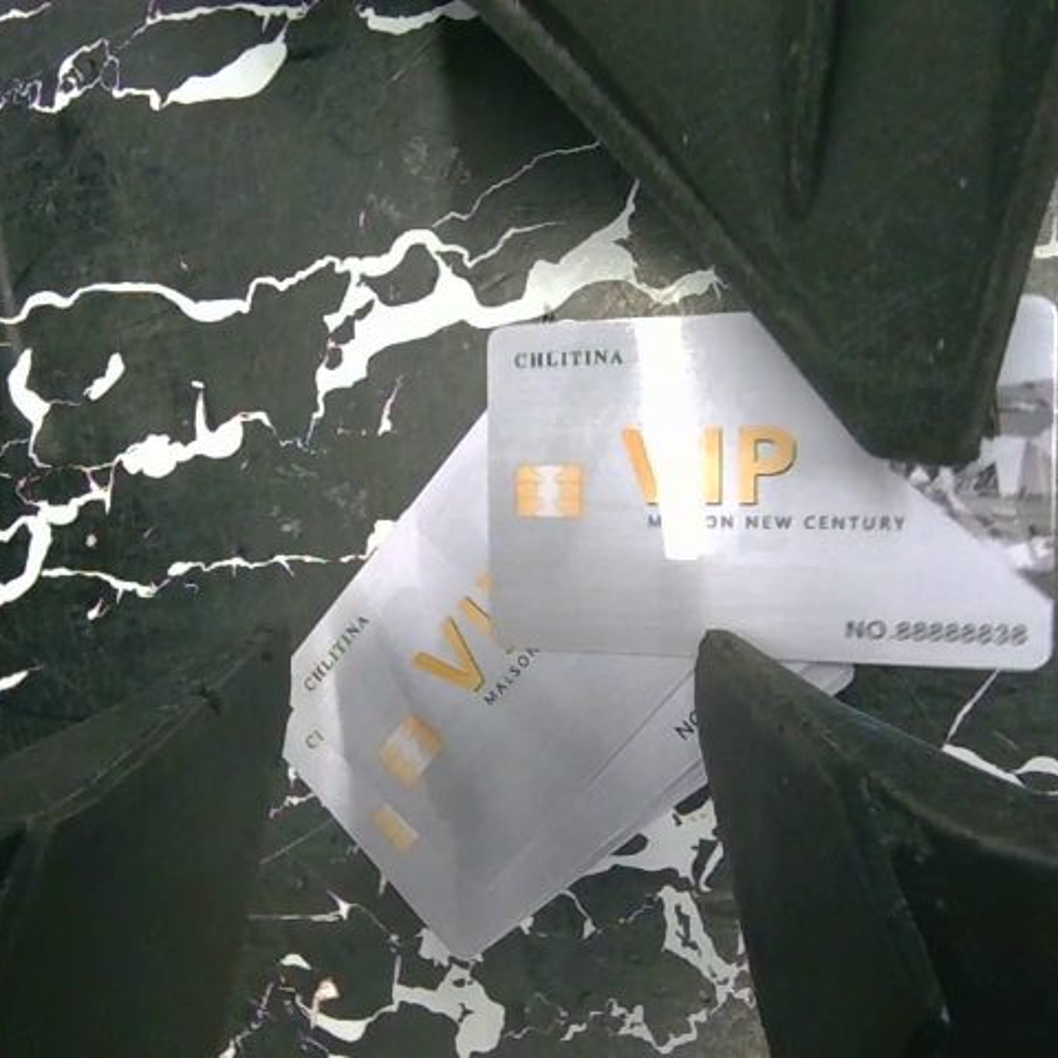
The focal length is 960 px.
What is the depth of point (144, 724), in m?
0.10
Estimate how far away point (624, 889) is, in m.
0.17
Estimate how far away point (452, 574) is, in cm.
16.4
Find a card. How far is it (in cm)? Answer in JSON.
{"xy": [697, 512], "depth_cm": 15.1}
